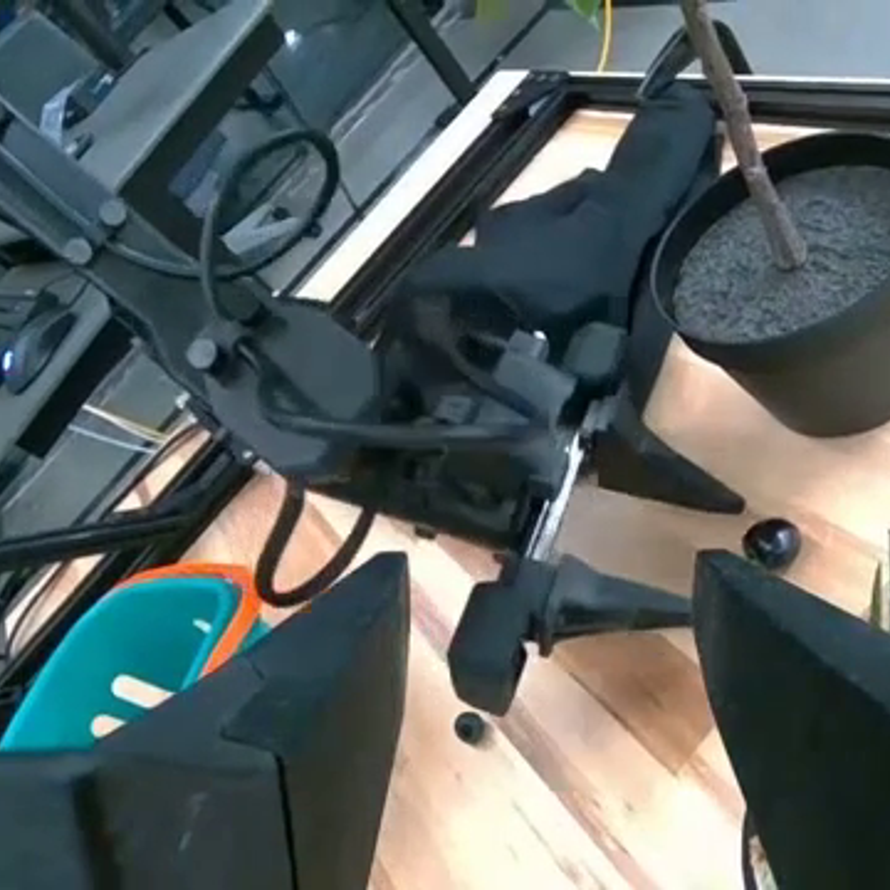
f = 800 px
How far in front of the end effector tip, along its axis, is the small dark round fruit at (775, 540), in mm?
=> 222 mm
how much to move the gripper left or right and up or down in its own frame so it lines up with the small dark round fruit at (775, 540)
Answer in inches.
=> right: 4.6 in / down: 4.2 in
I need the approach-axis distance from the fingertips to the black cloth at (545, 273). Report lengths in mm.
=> 432 mm
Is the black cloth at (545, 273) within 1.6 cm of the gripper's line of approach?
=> no
